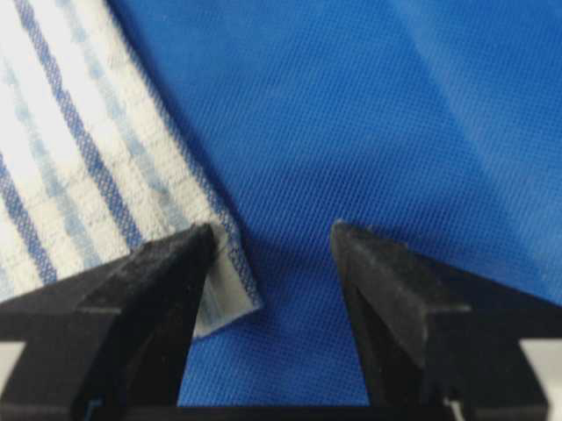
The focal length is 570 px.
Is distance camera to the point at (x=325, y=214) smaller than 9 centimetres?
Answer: no
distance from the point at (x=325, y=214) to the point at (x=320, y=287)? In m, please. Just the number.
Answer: 0.021
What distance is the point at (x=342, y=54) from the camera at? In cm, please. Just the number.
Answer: 17.1
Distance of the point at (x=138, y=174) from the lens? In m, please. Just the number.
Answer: 0.164
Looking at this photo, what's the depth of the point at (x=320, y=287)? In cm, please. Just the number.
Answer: 16.1
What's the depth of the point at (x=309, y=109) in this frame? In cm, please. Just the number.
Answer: 17.0
